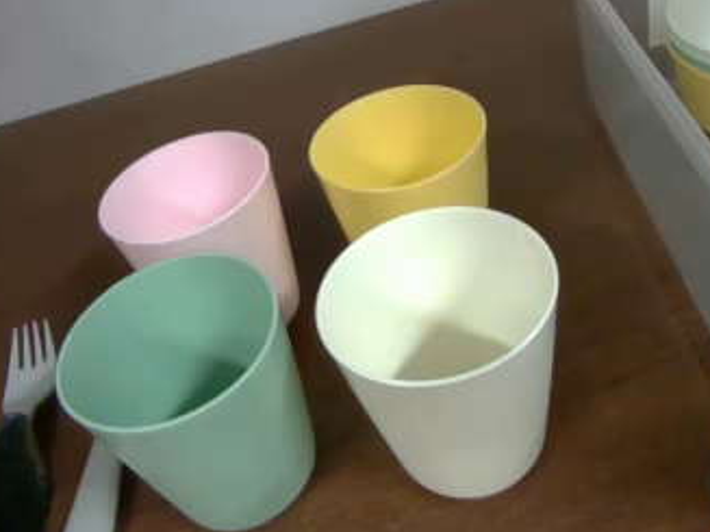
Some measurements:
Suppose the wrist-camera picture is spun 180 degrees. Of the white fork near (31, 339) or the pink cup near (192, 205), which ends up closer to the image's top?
the white fork
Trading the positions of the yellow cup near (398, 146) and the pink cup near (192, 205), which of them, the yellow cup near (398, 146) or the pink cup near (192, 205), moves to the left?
the yellow cup
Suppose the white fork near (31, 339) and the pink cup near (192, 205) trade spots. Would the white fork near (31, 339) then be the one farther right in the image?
yes
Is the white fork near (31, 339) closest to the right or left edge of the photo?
left
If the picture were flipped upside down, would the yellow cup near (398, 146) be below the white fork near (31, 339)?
yes
